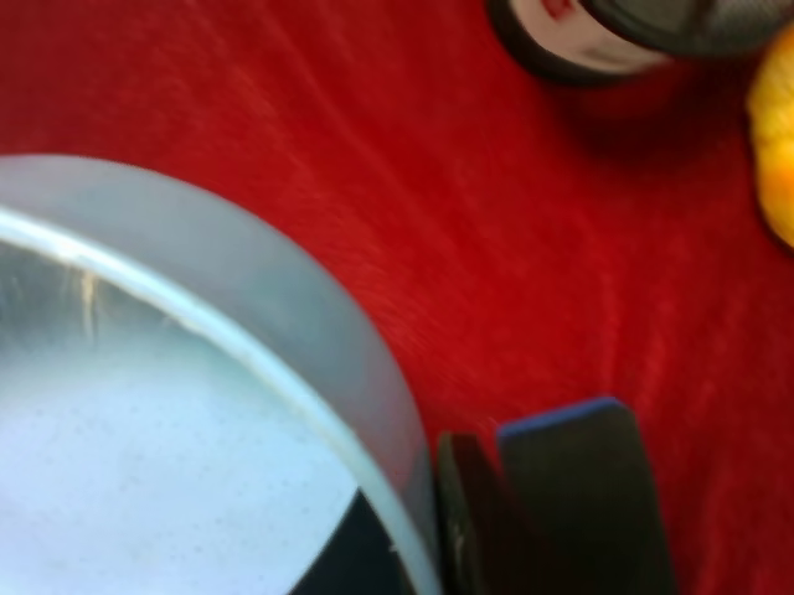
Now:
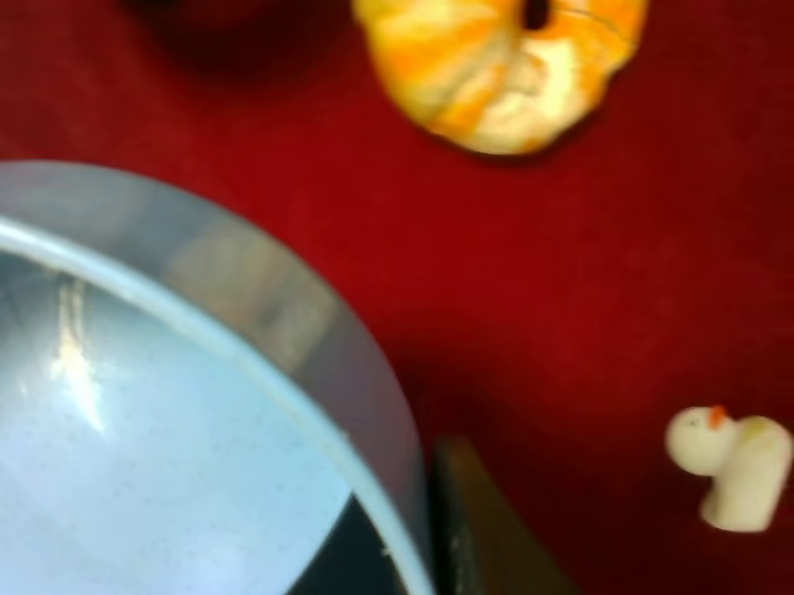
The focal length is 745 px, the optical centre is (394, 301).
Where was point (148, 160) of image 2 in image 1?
[520, 223]
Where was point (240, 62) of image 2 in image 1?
[625, 149]
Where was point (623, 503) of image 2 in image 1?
out of view
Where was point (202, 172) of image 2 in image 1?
[566, 242]
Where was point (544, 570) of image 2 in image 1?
on the gripper
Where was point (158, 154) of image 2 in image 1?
[530, 219]
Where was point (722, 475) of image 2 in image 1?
out of view
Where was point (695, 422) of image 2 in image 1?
out of view
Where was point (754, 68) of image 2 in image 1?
out of view
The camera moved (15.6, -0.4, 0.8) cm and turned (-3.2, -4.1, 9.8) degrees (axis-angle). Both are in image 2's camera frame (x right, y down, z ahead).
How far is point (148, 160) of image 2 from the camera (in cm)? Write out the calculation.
Same point in image 1: (520, 223)
Lens distortion: small
Corrected for the turn = (520, 223) rotated by (3.2, 4.1, -9.8) degrees = (557, 154)
Disparity in x = 557 - 148 = 409 px
Pixels from centre = 557 - 394 = 163 px
Depth = (focal length × move right - pixels from centre × move ahead) / disparity = (745 × 15.6 - 163 × 0.8) / 409 = (11622 - 130.4) / 409 = 11491.6 / 409 = 28.1 cm
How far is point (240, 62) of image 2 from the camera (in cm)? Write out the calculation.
Same point in image 1: (625, 149)
Lens distortion: small
Corrected for the turn = (625, 149) rotated by (3.2, 4.1, -9.8) degrees = (654, 58)
Disparity in x = 654 - 240 = 414 px
Pixels from centre = 654 - 394 = 260 px
Depth = (focal length × move right - pixels from centre × move ahead) / disparity = (745 × 15.6 - 260 × 0.8) / 414 = (11622 - 208) / 414 = 11414 / 414 = 27.6 cm
